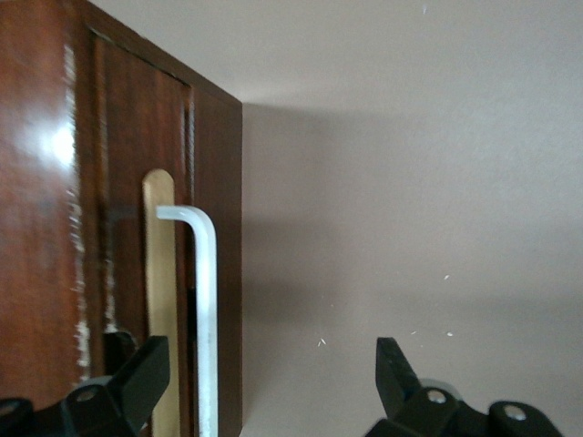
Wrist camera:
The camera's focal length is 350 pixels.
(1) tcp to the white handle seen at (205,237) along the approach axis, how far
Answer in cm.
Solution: ~3.9 cm
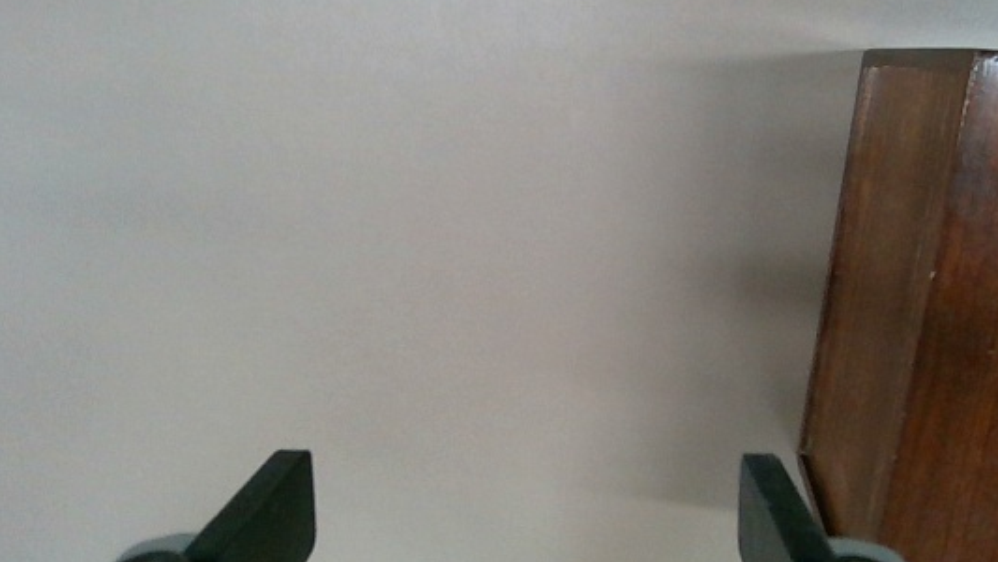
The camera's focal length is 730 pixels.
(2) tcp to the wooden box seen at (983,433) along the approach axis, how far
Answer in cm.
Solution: ~21.5 cm
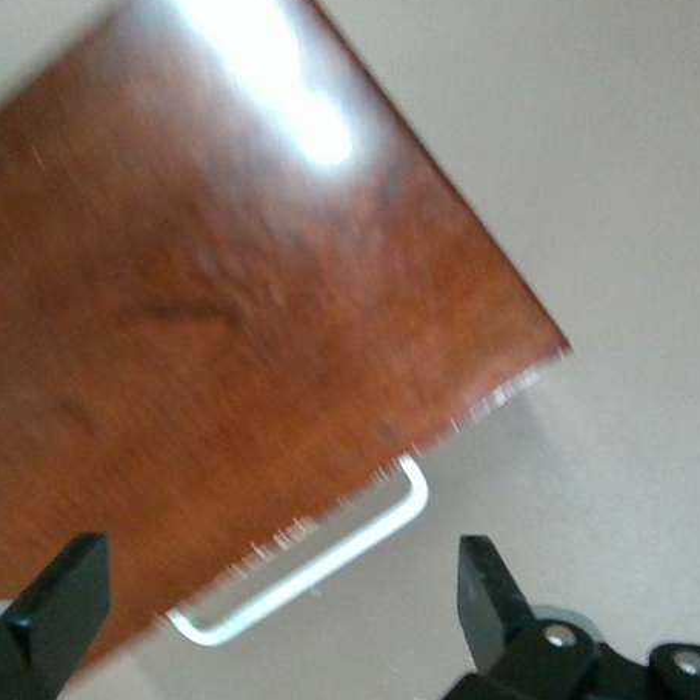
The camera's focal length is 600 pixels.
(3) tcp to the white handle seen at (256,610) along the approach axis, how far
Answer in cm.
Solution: ~16.4 cm
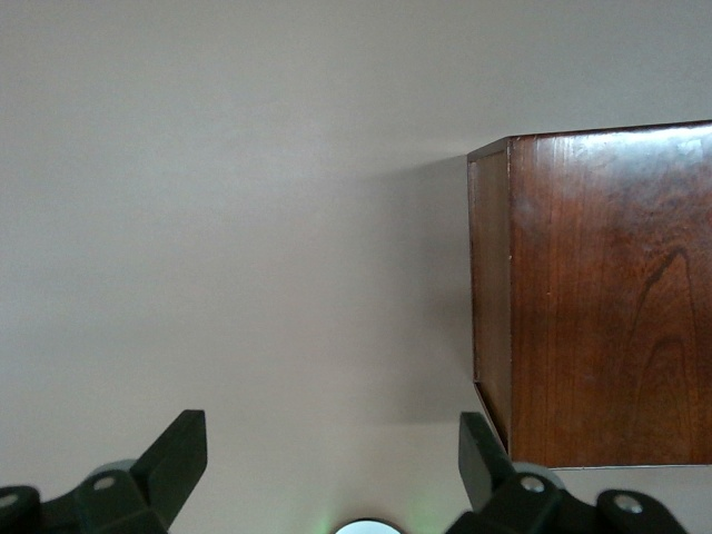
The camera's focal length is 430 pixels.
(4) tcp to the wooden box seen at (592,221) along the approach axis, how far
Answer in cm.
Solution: ~24.7 cm
